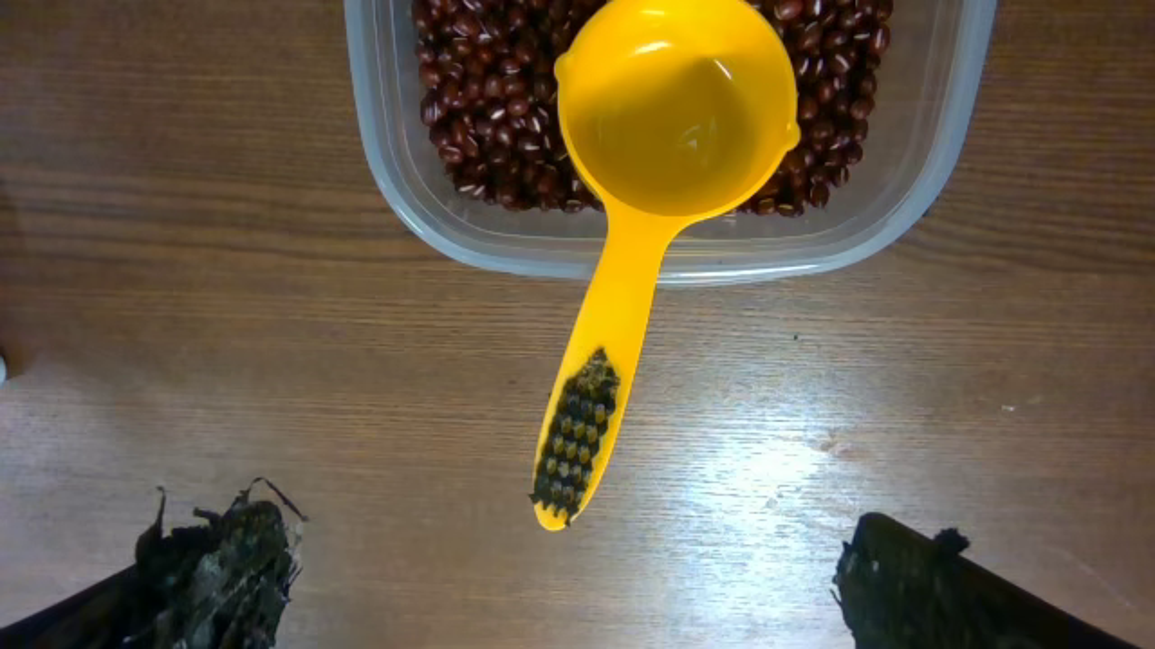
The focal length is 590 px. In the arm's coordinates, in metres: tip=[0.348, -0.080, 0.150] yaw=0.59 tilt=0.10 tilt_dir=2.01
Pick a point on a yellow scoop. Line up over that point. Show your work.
Yellow scoop: pixel (675, 73)
Spot straight below the gripper: (569, 369)
Error right in the image ≈ 0.029 m
Error up in the image ≈ 0.077 m
Image right, in the arm's axes = (cos(yaw), sin(yaw)) = (cos(0.59), sin(0.59)) = (0.831, 0.556)
Image up, in the arm's axes = (-sin(yaw), cos(yaw)) = (-0.556, 0.831)
Move = error right · image right + error up · image up = 0.029 · (0.831, 0.556) + 0.077 · (-0.556, 0.831) = (-0.019, 0.080) m
Target = tip + move = (0.348, -0.080) + (-0.019, 0.080) = (0.329, 0.000) m
Length of the move = √((-0.019)² + 0.080²) = 0.082 m
Lined up to begin with (within 0.02 m)? 0.082 ≥ 0.02, so no
